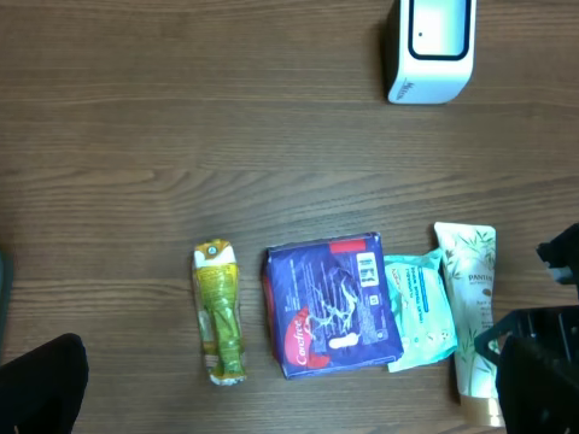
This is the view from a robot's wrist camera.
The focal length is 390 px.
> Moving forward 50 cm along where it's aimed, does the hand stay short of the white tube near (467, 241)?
No.
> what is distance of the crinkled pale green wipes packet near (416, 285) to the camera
Approx. 42.1 cm.
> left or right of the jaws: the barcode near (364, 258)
Right.
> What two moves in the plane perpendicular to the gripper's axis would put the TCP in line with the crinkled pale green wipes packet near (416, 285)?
Right: 14.1 cm, down: 17.7 cm.
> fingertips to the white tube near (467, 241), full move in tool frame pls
Right: 20.7 cm, down: 14.7 cm, forward: 31.7 cm.
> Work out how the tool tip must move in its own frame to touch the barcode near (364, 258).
Right: 8.0 cm, down: 13.8 cm, forward: 26.7 cm.
